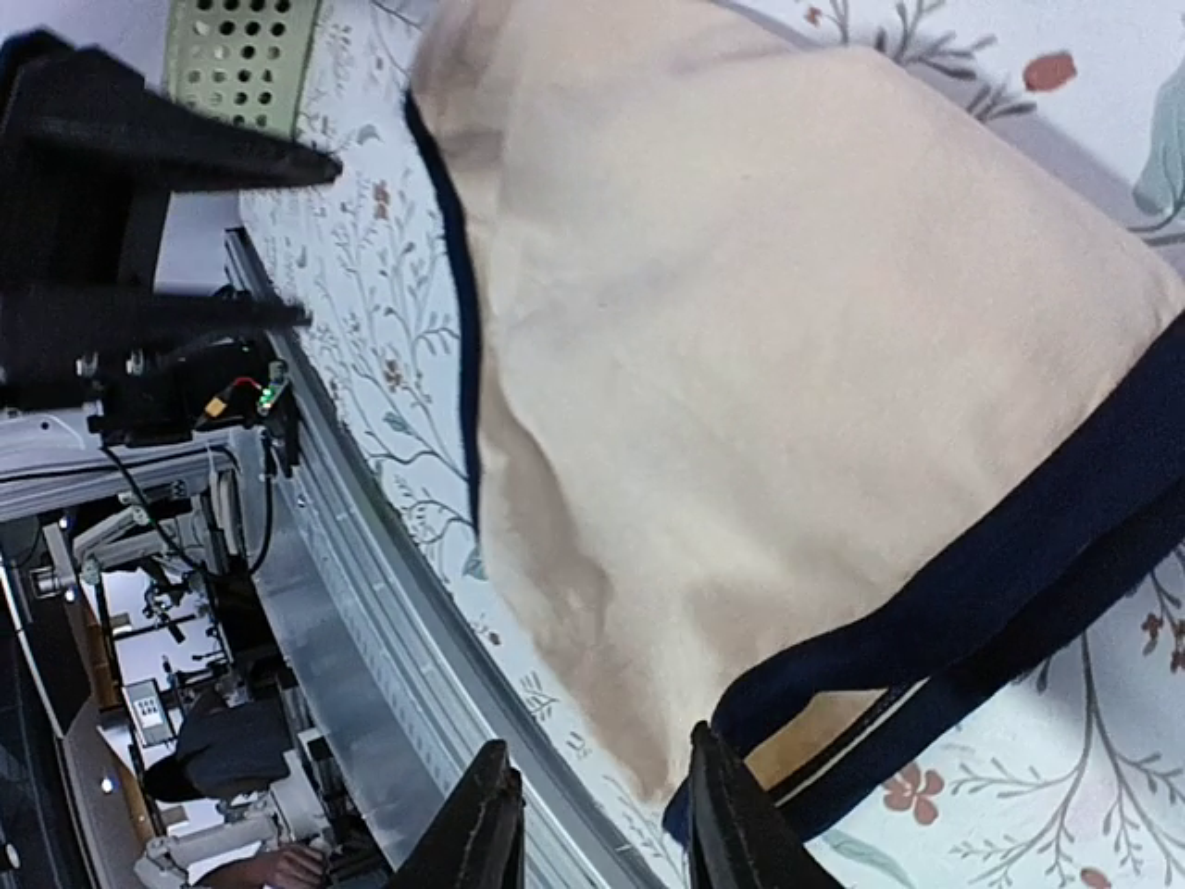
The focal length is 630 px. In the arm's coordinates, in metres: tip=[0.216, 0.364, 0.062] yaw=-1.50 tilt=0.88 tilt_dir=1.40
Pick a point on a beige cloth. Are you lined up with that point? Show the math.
Beige cloth: at (797, 319)
Going straight down, the gripper lands at: (785, 643)
Offset right in the picture: about -0.003 m
Offset up in the picture: about 0.066 m
Picture right, in the arm's axes = (cos(yaw), sin(yaw)) = (cos(-1.50), sin(-1.50)) = (0.071, -0.997)
Picture up, in the arm's axes = (-sin(yaw), cos(yaw)) = (0.997, 0.071)
Move = offset right * picture right + offset up * picture up = -0.003 * (0.071, -0.997) + 0.066 * (0.997, 0.071) = (0.066, 0.008) m
Goal = tip + move = (0.216, 0.364) + (0.066, 0.008) = (0.282, 0.372) m
Length of the move = sqrt(0.066^2 + 0.008^2) = 0.066 m
Lined up (within 0.02 m)? 0.066 >= 0.02, so no
